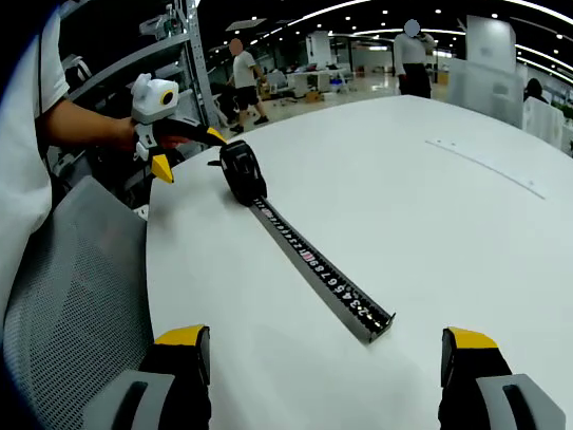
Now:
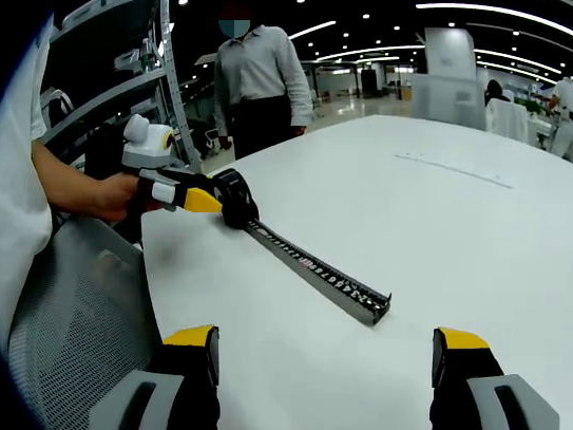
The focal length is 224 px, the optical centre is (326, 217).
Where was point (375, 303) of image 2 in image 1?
[375, 320]
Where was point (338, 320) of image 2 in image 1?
[330, 330]
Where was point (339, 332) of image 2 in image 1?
[329, 344]
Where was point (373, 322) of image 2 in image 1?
[368, 341]
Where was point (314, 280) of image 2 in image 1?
[313, 279]
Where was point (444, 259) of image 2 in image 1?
[463, 275]
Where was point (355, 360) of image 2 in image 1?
[339, 380]
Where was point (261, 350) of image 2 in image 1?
[243, 349]
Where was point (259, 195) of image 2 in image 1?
[272, 170]
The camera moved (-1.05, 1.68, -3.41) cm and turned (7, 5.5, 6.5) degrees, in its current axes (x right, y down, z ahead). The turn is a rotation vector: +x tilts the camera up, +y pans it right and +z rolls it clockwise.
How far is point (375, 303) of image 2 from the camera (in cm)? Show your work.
In image 1: (375, 320)
Lens distortion: too large to triangulate
Depth by eye ≈ 18.1 cm
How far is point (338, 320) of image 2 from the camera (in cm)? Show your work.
In image 1: (330, 330)
Lens distortion: too large to triangulate
Depth by eye ≈ 18.2 cm
